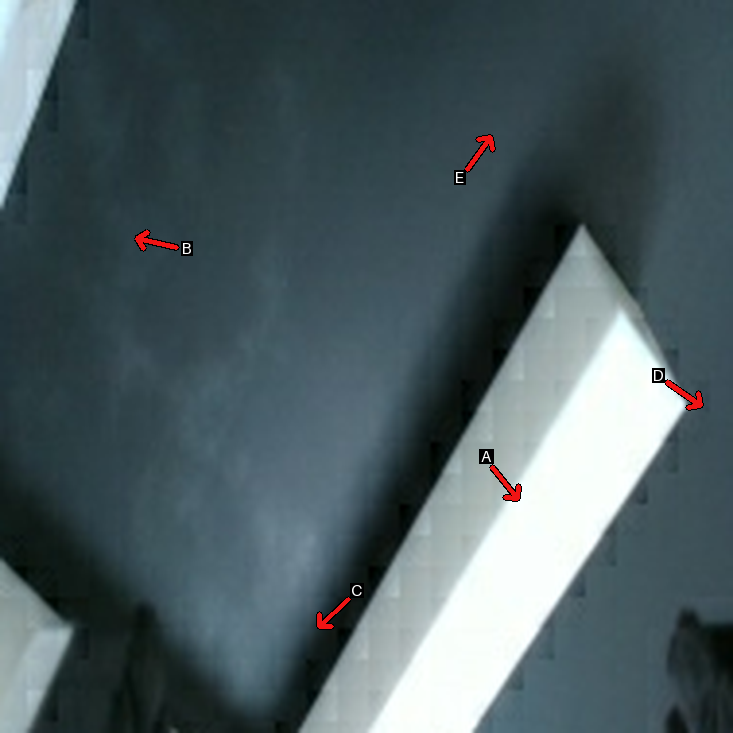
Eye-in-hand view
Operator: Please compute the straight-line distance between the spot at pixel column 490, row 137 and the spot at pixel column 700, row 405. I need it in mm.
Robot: Best guess: 72 mm.
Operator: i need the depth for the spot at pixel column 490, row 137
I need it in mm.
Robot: Roughly 148 mm.
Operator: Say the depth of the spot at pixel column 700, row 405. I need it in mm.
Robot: The camera is 165 mm from the spot at pixel column 700, row 405.
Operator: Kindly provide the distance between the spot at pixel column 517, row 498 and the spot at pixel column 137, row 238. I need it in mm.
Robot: My estimate is 101 mm.
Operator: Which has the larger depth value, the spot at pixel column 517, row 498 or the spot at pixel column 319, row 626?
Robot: The spot at pixel column 319, row 626 is the more distant one.
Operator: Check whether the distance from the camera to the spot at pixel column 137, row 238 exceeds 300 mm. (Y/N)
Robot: N
